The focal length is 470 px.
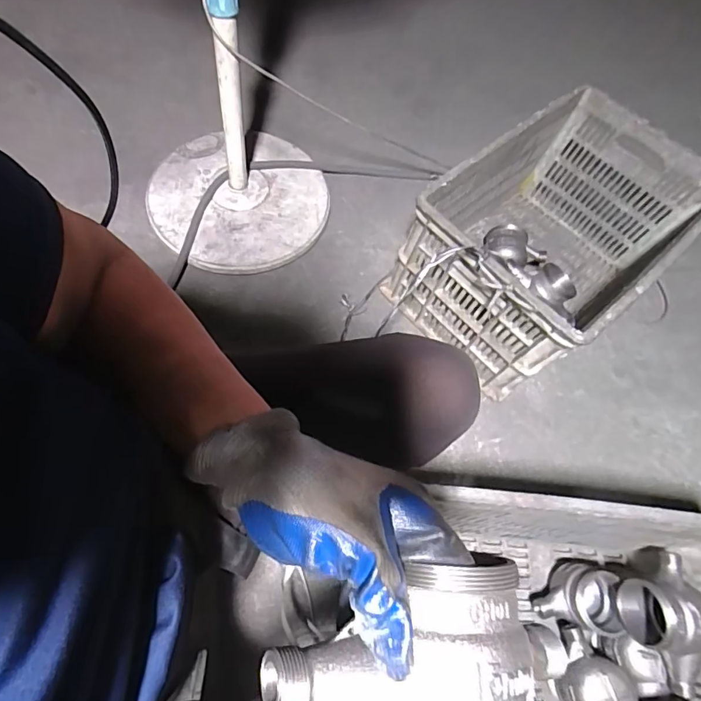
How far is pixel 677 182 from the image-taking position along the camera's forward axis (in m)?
0.852

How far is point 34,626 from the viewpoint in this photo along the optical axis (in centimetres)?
15.6

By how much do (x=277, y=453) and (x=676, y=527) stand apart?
0.546m

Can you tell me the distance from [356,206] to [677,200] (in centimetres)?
56.9

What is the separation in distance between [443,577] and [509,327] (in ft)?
1.882

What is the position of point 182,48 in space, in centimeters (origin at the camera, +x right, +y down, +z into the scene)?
(-38.6, -69.0, 99.6)

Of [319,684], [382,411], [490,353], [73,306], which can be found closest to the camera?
[319,684]

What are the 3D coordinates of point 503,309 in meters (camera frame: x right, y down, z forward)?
(0.222, -0.064, 0.724)

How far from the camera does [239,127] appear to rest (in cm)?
78.1

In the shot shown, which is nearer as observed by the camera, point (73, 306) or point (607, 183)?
point (73, 306)

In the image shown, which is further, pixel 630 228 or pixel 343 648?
pixel 630 228

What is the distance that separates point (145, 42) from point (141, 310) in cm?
106.0

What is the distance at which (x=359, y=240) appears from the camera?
3.166 feet

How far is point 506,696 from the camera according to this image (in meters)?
0.210

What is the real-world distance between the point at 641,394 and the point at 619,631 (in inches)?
16.78

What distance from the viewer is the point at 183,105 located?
105.1 cm

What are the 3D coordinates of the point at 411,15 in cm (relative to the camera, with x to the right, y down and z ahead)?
(15.3, -88.5, 121.7)

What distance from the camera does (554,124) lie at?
0.873 meters

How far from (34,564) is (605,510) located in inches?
22.22

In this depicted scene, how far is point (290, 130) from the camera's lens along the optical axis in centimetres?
101.3

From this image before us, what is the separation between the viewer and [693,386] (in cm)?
94.7

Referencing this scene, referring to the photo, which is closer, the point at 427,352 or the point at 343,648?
the point at 343,648

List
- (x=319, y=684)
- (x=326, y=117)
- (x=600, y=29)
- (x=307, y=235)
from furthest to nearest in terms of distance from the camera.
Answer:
(x=600, y=29)
(x=326, y=117)
(x=307, y=235)
(x=319, y=684)
